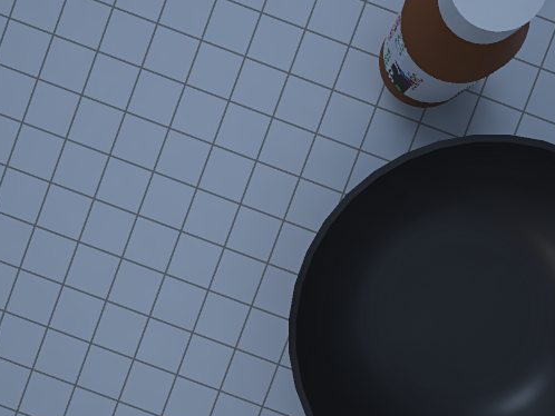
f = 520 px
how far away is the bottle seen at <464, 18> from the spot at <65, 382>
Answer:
The vector from the spot at <65, 382> to the bottle seen at <464, 18> has a length of 9.5 in.
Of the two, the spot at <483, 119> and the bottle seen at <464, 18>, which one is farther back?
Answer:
Comparing the spot at <483, 119> with the bottle seen at <464, 18>, the object at greater depth is the spot at <483, 119>.
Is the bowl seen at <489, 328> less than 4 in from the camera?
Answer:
nope
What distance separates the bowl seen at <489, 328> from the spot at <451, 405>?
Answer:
Measured in 3D, the distance from the bowl seen at <489, 328> to the spot at <451, 405> is 1.6 in.
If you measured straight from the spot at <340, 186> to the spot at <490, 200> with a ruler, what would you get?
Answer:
A straight line from the spot at <340, 186> to the spot at <490, 200> would be 2.8 in long.
